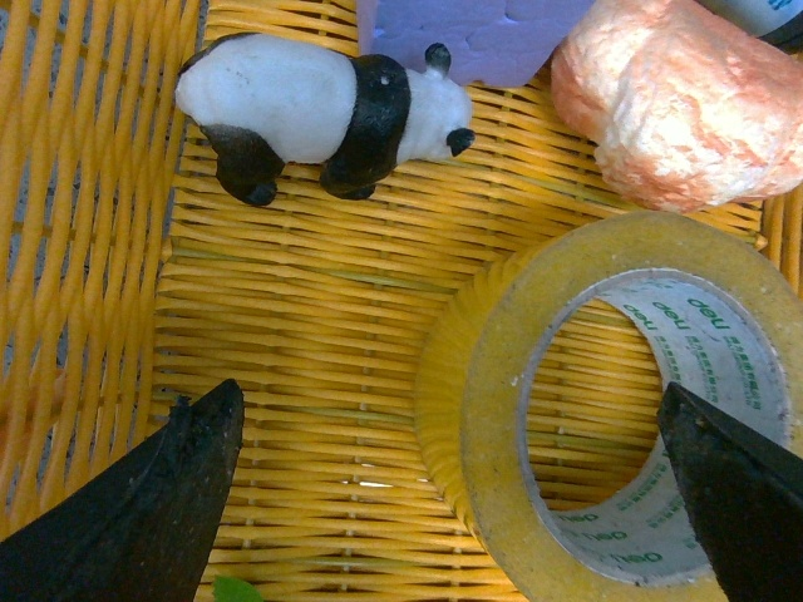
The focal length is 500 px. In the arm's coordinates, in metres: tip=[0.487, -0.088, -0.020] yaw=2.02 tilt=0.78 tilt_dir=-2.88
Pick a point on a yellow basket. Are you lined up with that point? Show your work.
Yellow basket: at (308, 297)
Where the gripper would land, going straight down: (392, 410)
Offset right in the image ≈ -0.029 m
Offset up in the image ≈ 0.034 m
Image right, in the arm's axes = (cos(yaw), sin(yaw)) = (cos(2.02), sin(2.02)) = (-0.434, 0.901)
Image up, in the arm's axes = (-sin(yaw), cos(yaw)) = (-0.901, -0.434)
Move = offset right * image right + offset up * image up = -0.029 * (-0.434, 0.901) + 0.034 * (-0.901, -0.434) = (-0.018, -0.041) m
Goal = tip + move = (0.487, -0.088) + (-0.018, -0.041) = (0.469, -0.129) m
Length of the move = sqrt((-0.018)^2 + (-0.041)^2) = 0.045 m
Lined up (within 0.02 m)? 0.045 >= 0.02, so no
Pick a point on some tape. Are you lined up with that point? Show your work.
Tape: at (718, 316)
Where the gripper would land, going straight down: (392, 410)
Offset right in the image ≈ 0.085 m
Offset up in the image ≈ 0.027 m
Image right, in the arm's axes = (cos(yaw), sin(yaw)) = (cos(2.02), sin(2.02)) = (-0.434, 0.901)
Image up, in the arm's axes = (-sin(yaw), cos(yaw)) = (-0.901, -0.434)
Move = offset right * image right + offset up * image up = 0.085 * (-0.434, 0.901) + 0.027 * (-0.901, -0.434) = (-0.061, 0.065) m
Goal = tip + move = (0.487, -0.088) + (-0.061, 0.065) = (0.426, -0.023) m
Length of the move = sqrt((-0.061)^2 + 0.065^2) = 0.089 m
Lined up (within 0.02 m)? 0.089 >= 0.02, so no
